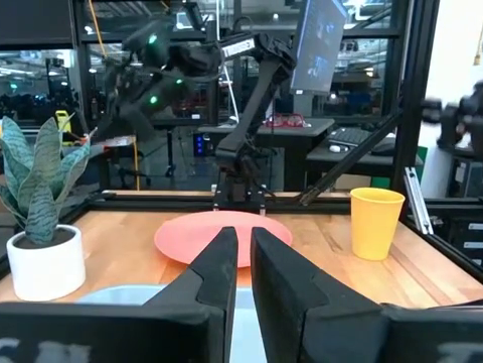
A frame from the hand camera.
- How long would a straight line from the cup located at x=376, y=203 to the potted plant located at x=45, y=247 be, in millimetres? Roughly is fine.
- The distance from the cup located at x=376, y=203 to the potted plant located at x=45, y=247 is 497 millimetres.
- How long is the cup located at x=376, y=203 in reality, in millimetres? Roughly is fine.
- Along its longest axis, the cup located at x=376, y=203 measures 125 millimetres.
